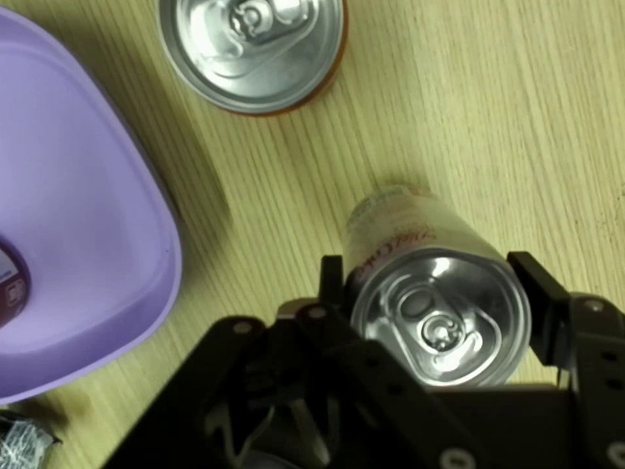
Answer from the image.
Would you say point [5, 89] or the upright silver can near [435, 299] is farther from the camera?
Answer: Point [5, 89].
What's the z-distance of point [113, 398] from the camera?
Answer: 30.1cm.
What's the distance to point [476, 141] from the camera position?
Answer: 24.6cm.
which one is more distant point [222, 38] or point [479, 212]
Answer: Point [479, 212].
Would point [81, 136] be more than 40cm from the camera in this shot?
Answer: Nope.
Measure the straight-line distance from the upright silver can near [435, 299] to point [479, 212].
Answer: 12.9cm.
